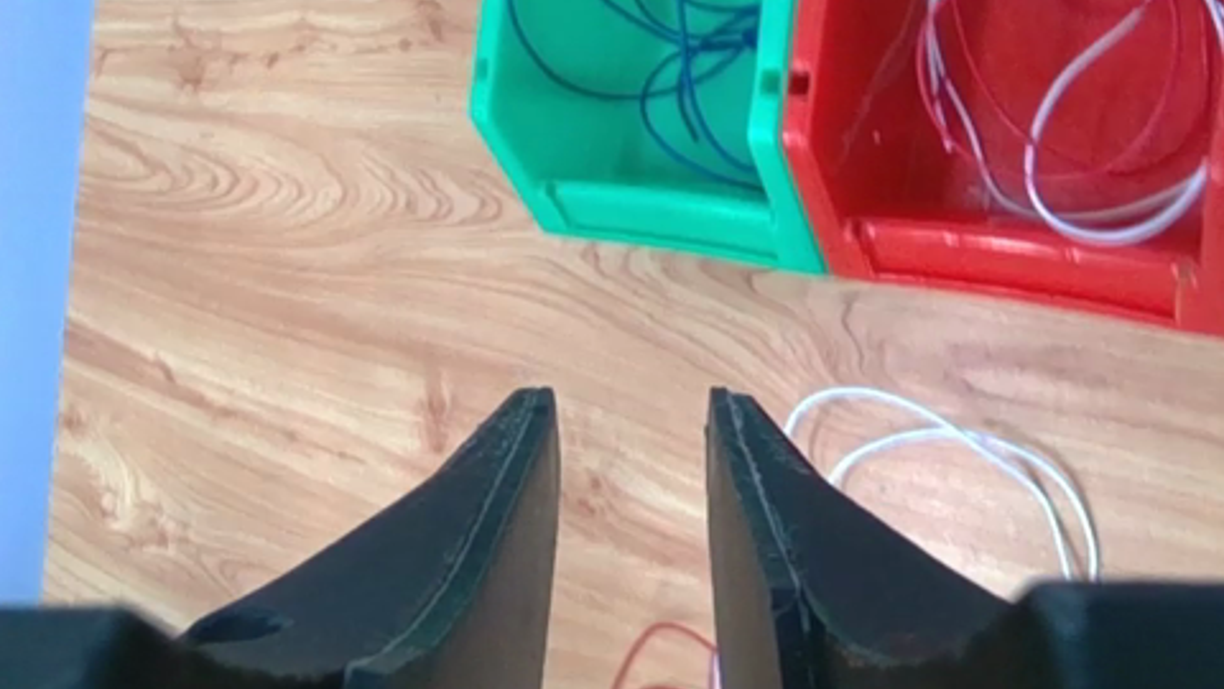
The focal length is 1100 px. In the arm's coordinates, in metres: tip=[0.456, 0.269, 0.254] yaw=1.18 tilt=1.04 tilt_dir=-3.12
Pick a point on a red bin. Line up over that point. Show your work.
Red bin: at (1026, 264)
Going straight down, the gripper lands at: (1059, 357)
Offset right in the image ~ 0.002 m
Offset up in the image ~ 0.028 m
Image right, in the arm's axes = (cos(yaw), sin(yaw)) = (cos(1.18), sin(1.18)) = (0.381, 0.925)
Image up, in the arm's axes = (-sin(yaw), cos(yaw)) = (-0.925, 0.381)
Move = offset right * image right + offset up * image up = 0.002 * (0.381, 0.925) + 0.028 * (-0.925, 0.381) = (-0.025, 0.013) m
New position = tip + move = (0.456, 0.269) + (-0.025, 0.013) = (0.431, 0.282) m
Length of the move = sqrt((-0.025)**2 + 0.013**2) = 0.028 m
Lined up already (within 0.02 m)? 0.028 >= 0.02, so no
